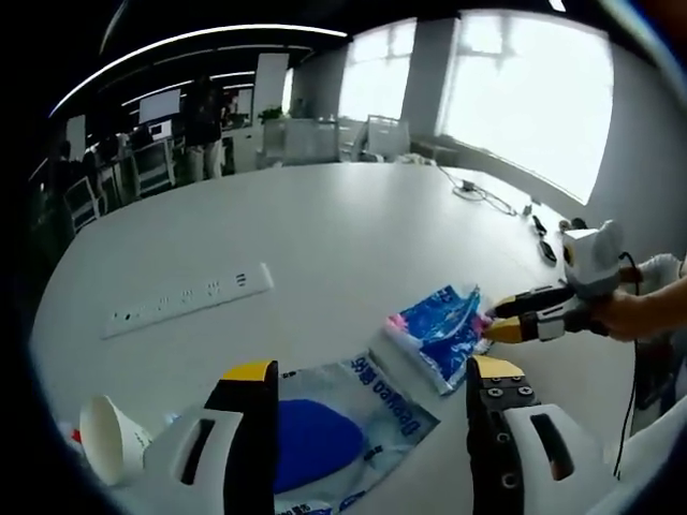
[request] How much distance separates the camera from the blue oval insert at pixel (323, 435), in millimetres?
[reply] Estimated at 139 millimetres.
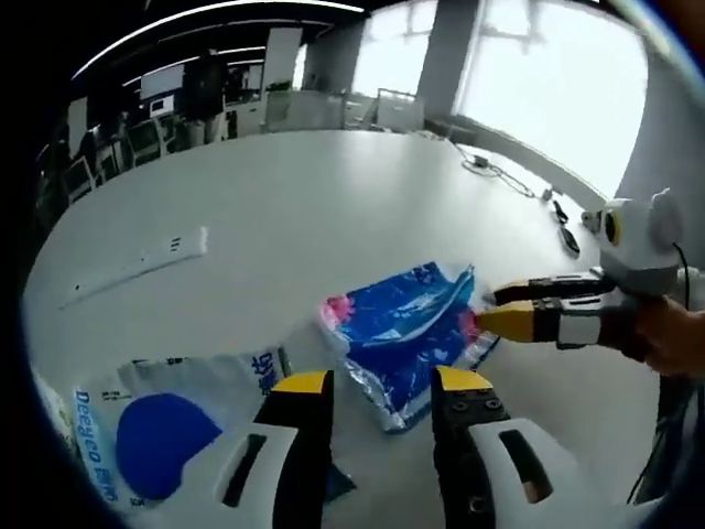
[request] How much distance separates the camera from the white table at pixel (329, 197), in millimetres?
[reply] Estimated at 317 millimetres.
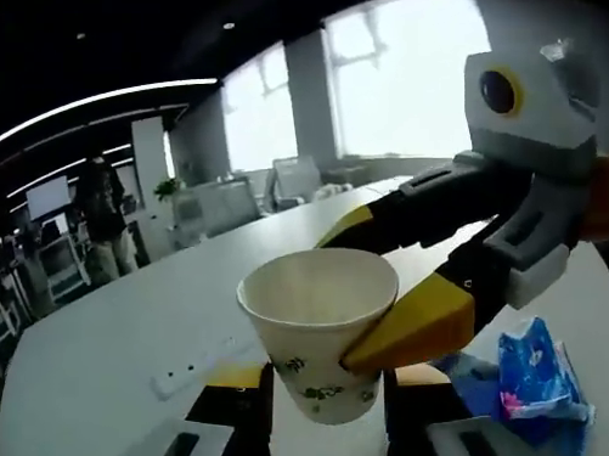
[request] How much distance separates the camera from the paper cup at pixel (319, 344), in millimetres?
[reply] Estimated at 81 millimetres.
